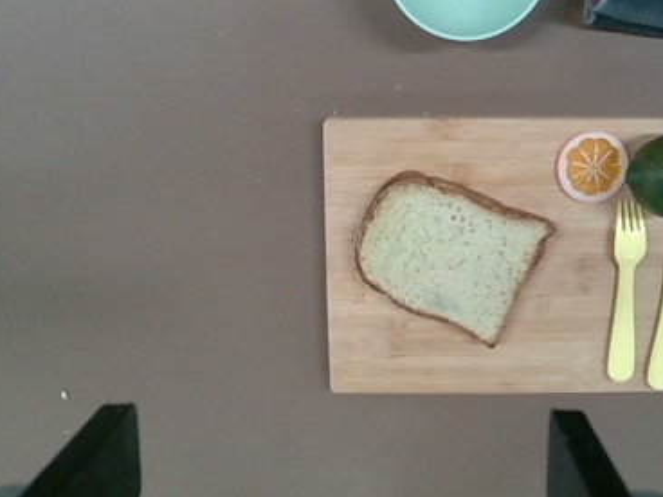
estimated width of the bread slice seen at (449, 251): 0.139 m
